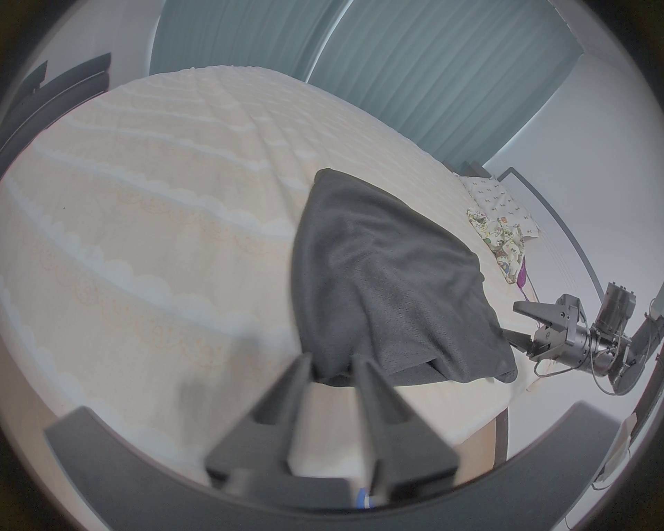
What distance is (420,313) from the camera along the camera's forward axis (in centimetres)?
14.1

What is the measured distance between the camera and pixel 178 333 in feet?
0.242

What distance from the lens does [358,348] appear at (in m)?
0.117

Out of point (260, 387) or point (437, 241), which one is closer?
point (260, 387)

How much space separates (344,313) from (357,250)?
0.171 feet

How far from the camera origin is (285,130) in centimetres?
24.3

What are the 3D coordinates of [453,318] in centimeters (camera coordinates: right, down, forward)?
(13.2, 5.7, 16.8)

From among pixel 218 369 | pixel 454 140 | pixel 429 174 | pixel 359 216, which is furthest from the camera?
pixel 454 140

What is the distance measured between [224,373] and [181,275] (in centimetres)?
6.2

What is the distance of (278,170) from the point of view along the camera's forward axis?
17.9cm

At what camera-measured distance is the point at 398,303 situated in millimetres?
139

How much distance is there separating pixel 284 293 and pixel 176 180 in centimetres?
13.8

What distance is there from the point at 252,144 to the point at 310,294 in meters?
0.201

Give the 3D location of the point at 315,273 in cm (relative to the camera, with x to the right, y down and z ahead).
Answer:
(-1.0, 0.5, 11.7)

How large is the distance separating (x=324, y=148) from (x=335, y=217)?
0.194 metres

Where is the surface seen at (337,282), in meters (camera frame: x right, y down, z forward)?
(0.004, 0.012, 0.128)

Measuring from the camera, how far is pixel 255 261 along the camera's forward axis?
11.7cm

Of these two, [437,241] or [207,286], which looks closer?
[207,286]

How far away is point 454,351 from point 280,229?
19.3cm

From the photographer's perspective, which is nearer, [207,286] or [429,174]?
[207,286]

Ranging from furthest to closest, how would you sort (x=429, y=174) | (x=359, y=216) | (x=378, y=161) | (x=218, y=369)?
(x=429, y=174) > (x=378, y=161) > (x=359, y=216) > (x=218, y=369)

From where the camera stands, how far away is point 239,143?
0.574 ft

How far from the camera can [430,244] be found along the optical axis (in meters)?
0.222
